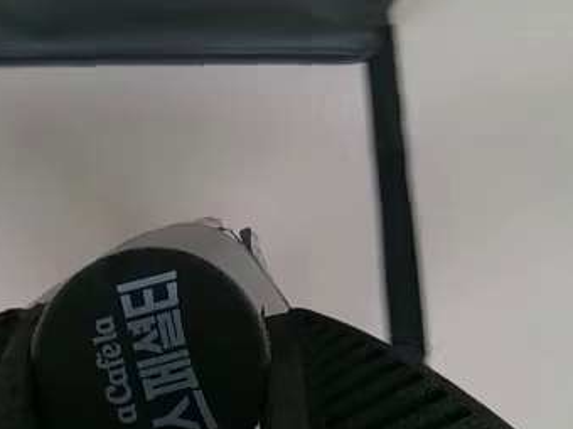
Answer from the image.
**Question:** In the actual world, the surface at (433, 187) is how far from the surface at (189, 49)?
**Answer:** Straight line: 0.144 metres.

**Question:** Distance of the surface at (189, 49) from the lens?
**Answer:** It's about 0.347 metres away.

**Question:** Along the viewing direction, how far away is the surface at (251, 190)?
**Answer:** I'd say 0.338 metres.

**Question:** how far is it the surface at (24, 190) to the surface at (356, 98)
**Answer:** About 0.178 metres apart.

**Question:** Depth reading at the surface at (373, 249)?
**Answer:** Close to 0.336 metres.

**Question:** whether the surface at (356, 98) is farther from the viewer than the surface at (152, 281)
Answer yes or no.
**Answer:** Yes

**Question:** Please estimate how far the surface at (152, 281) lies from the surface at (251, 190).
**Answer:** The distance is about 0.239 metres.

